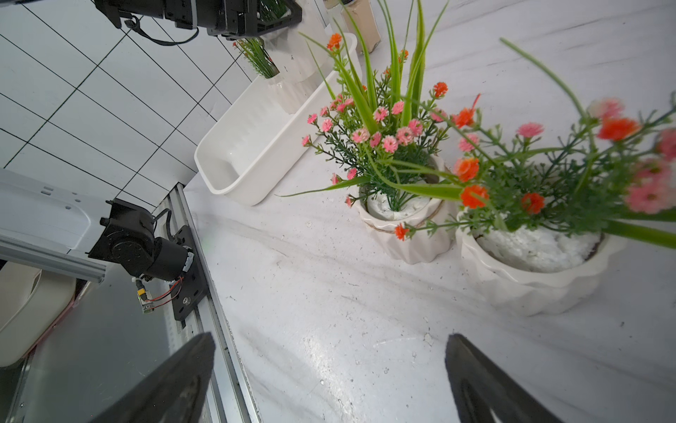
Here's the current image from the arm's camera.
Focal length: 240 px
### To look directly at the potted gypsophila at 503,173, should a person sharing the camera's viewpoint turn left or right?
right

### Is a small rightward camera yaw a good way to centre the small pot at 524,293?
yes

